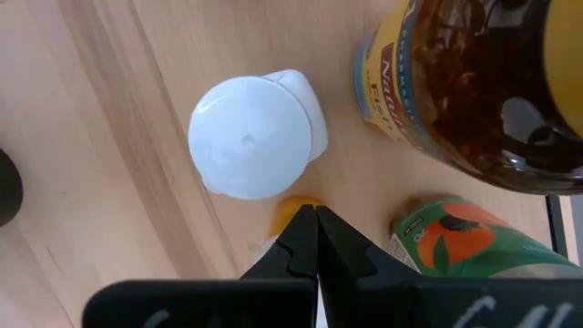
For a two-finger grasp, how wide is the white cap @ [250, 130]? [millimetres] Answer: I'd estimate 39 mm.
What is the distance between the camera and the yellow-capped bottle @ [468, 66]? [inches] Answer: The yellow-capped bottle @ [468, 66] sits about 2.4 in away.
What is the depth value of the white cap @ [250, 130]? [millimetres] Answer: Somewhere near 92 mm.
